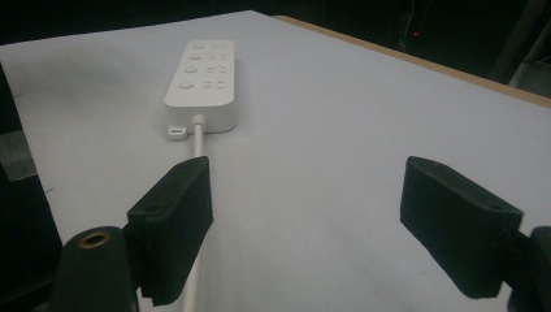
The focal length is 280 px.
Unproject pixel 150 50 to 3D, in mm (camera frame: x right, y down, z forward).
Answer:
(-205, -174, 462)

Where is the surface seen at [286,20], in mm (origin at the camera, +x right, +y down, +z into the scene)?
(27, -322, 670)

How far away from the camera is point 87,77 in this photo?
14.54 inches

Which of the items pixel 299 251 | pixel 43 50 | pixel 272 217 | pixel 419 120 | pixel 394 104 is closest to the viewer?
pixel 299 251

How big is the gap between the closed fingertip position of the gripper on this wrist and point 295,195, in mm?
112

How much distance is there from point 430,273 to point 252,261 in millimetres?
111

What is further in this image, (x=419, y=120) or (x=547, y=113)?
(x=547, y=113)

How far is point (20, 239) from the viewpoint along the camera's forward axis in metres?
0.181

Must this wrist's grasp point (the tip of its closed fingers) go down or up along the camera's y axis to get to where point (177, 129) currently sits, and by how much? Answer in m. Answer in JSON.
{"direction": "up", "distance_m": 0.032}

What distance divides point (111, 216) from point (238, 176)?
0.317 ft

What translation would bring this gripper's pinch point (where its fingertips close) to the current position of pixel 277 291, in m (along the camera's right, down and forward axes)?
(-0.007, 0.071, 0.049)

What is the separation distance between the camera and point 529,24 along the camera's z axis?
110.1cm

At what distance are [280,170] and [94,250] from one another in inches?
7.36

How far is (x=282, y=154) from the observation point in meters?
0.261

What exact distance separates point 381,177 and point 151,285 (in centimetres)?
21.2

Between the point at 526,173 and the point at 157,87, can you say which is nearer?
the point at 526,173

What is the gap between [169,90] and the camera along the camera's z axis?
28.6cm

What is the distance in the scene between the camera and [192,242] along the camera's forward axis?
3.29 inches

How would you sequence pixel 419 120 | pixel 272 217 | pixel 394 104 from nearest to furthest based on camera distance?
pixel 272 217, pixel 419 120, pixel 394 104

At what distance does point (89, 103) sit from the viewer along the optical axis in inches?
12.53

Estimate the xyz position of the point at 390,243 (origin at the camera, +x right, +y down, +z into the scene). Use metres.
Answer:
(0.078, 0.060, 0.190)

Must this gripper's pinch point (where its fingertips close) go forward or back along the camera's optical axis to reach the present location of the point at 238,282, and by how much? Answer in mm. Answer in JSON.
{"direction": "forward", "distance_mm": 52}

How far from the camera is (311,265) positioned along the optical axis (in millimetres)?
175

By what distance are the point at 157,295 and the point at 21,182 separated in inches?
8.98

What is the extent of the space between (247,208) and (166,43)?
0.402 metres

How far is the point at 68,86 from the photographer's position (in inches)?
13.67

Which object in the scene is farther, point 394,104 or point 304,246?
point 394,104
